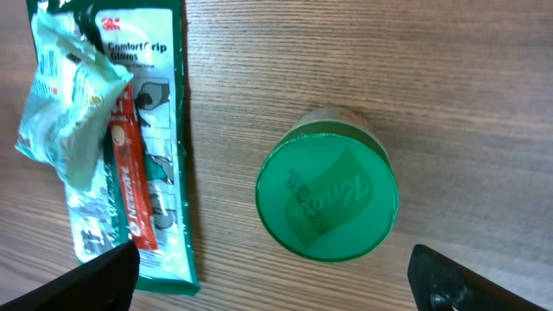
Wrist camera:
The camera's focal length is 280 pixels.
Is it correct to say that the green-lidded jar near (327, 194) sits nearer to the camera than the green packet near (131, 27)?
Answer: yes
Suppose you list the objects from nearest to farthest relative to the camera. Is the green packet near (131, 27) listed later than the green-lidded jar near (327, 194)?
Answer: yes
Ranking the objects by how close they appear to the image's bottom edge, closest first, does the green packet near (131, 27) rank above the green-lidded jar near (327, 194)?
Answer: no
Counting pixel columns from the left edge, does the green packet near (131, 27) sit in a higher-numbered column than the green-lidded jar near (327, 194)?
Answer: no
